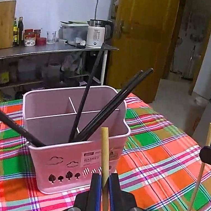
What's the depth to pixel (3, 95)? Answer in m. 1.40
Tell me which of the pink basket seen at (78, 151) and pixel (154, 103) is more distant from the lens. pixel (154, 103)
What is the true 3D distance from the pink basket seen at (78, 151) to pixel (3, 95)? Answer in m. 1.51
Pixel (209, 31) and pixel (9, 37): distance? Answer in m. 2.87
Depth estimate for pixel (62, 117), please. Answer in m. 0.24
